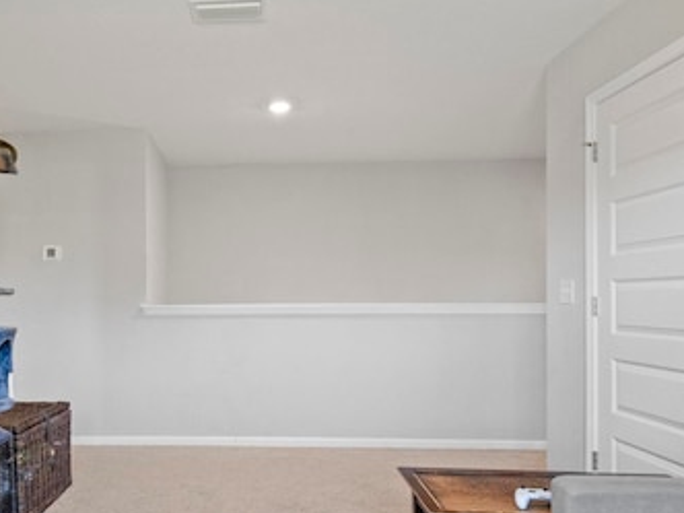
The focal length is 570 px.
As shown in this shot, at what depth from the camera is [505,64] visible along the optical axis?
335 centimetres

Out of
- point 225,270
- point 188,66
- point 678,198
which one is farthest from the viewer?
point 225,270

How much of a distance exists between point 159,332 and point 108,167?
1264mm

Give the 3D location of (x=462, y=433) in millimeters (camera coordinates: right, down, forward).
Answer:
(815, 1279, 4309)

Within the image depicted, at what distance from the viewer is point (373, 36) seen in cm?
288

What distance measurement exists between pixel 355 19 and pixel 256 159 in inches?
94.1

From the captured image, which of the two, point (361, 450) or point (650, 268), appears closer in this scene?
point (650, 268)

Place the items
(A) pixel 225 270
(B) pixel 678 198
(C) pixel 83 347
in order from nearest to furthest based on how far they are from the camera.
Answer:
(B) pixel 678 198 → (C) pixel 83 347 → (A) pixel 225 270

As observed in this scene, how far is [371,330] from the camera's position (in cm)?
427

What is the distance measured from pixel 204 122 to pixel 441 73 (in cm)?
156

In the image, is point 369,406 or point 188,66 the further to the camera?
point 369,406

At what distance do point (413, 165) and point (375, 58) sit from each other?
7.41 feet

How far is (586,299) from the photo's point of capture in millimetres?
2951

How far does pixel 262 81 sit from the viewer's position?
3.27 meters

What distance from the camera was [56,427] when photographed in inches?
112

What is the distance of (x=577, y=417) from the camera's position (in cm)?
300

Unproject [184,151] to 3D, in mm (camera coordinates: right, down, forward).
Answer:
(-1304, -855, 4577)

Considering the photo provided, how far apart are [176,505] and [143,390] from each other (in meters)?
1.36

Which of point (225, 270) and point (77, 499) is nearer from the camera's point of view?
point (77, 499)

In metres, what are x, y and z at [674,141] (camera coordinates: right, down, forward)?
(1.18, -0.41, 2.45)

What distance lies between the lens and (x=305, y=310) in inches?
165

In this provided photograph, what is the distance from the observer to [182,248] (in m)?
5.05

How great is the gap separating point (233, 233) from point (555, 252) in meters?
2.76
